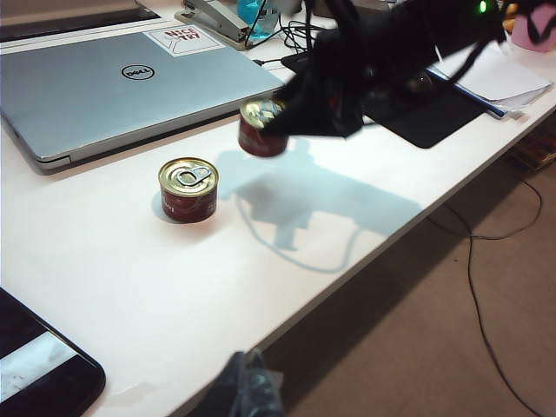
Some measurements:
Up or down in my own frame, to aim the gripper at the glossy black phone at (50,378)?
Down.
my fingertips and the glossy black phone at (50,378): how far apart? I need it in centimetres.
Approximately 22.1 cm.
